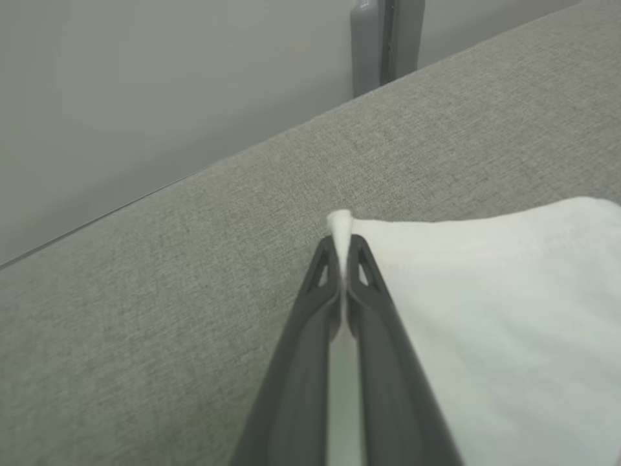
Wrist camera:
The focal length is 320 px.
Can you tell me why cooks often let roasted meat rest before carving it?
Resting lets the juices settle back into the meat so fewer run out when it is cut.
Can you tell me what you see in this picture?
I see my dark gripper jaws at a white cloth on a speckled grey surface, with a pale grey panel and an upright post behind.
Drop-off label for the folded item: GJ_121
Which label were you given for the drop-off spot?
GJ_121
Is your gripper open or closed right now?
My gripper is closed, with its tips pinched together.
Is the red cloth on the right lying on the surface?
The cloth is white, not red.
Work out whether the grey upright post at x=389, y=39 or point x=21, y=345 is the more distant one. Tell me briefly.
I'd go with the grey upright post at x=389, y=39.
